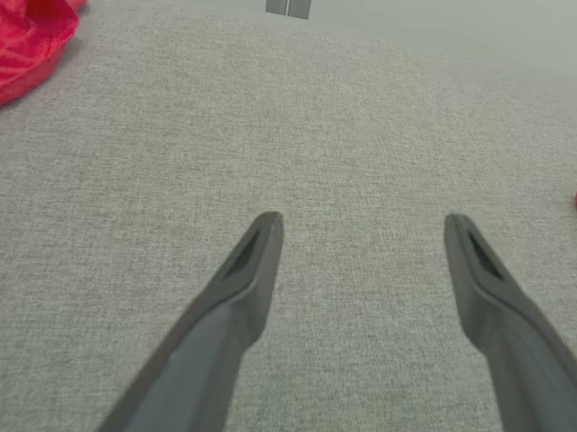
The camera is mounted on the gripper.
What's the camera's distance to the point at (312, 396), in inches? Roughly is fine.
I'd say 6 in.

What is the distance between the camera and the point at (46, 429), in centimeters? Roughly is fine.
Depth: 14 cm.

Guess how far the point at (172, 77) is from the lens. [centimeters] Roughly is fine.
27 cm, roughly.

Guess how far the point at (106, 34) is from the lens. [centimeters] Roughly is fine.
30 cm from the camera.

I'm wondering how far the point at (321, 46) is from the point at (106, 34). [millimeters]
It's about 164 mm.

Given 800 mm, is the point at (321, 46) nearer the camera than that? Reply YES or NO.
YES.

